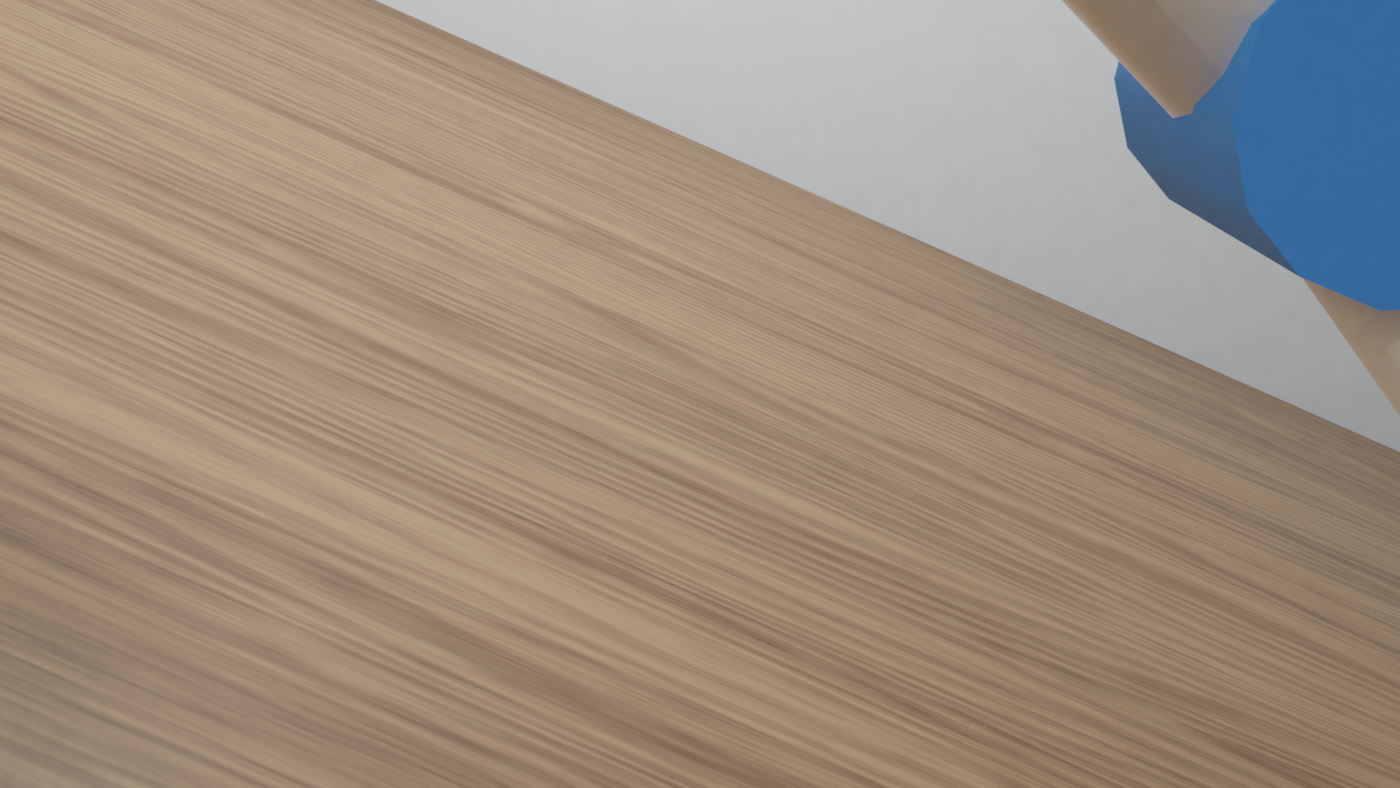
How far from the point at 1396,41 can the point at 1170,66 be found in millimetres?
32

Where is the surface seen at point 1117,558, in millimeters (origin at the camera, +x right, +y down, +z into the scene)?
(325, 128, 1007)

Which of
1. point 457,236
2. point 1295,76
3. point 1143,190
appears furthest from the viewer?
point 1143,190

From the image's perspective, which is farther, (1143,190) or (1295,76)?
(1143,190)

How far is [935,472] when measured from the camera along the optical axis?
1020 millimetres

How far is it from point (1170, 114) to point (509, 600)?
0.43m

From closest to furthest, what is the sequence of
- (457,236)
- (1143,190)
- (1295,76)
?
(1295,76) < (457,236) < (1143,190)

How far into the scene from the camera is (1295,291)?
6.705 feet

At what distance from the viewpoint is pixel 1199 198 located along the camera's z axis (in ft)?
0.77

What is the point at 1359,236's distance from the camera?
0.665ft

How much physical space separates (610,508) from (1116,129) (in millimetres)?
1535

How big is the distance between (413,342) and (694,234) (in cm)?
66.7

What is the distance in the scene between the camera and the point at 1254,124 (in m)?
0.20

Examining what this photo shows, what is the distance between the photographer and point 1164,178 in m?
0.25

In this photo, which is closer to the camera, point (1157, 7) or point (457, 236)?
point (1157, 7)

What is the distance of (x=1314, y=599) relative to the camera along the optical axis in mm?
1123

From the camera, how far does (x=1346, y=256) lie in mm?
204

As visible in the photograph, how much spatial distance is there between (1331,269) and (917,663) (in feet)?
1.72

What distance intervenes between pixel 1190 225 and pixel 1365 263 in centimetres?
196.4

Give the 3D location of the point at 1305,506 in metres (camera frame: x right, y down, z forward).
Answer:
(0.677, 0.126, 1.446)

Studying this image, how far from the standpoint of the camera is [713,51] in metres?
2.05

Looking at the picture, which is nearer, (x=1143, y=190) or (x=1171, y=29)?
(x=1171, y=29)

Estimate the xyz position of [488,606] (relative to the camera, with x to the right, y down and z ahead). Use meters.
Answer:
(-0.095, 0.095, 0.581)
